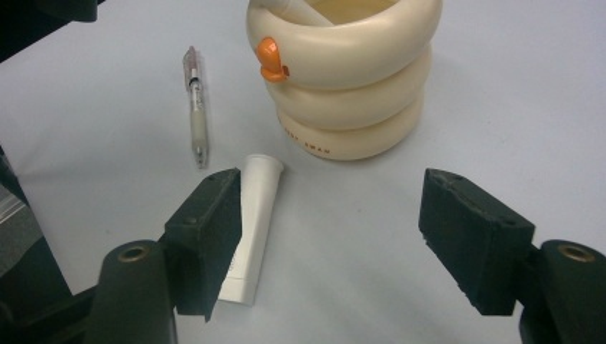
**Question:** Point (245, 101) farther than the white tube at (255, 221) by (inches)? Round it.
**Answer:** approximately 3 inches

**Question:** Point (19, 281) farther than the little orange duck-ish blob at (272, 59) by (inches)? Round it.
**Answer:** approximately 3 inches

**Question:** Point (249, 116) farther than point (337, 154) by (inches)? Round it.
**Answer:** approximately 2 inches

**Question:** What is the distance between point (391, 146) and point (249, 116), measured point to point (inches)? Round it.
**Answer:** approximately 5 inches

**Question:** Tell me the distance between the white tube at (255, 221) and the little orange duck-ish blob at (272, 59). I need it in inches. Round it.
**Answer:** approximately 4 inches

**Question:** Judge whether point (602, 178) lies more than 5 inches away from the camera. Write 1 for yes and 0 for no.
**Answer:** 1

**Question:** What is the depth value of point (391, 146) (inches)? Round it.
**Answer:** approximately 8 inches

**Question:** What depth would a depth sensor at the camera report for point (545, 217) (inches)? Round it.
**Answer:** approximately 7 inches

